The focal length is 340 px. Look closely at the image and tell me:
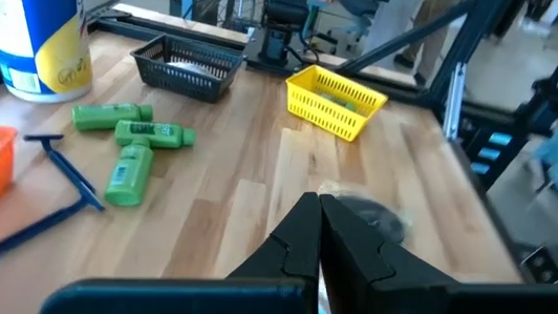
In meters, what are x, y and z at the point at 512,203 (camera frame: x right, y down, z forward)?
(1.459, 0.289, 2.072)

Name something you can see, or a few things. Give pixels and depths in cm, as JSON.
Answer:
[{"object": "loose green bottles", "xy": [133, 144], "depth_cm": 42.1}]

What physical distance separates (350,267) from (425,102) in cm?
74.2

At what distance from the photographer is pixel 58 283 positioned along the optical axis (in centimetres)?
29.0

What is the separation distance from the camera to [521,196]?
84.27 inches

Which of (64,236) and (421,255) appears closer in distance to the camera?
(64,236)

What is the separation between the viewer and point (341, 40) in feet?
12.09

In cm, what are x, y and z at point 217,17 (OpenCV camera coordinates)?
(-44.2, -100.8, 245.5)

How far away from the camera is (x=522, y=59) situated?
4182 mm

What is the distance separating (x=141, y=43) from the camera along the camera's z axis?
696 millimetres

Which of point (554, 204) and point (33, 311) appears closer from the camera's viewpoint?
point (33, 311)

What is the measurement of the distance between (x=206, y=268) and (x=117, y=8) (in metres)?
0.71

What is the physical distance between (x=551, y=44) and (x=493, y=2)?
19.291ft

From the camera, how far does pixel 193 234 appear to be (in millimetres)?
358

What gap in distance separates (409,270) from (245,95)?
576mm

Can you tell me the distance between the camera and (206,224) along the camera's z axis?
37.1 centimetres

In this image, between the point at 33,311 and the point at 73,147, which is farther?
the point at 73,147

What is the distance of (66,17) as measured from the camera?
430 millimetres
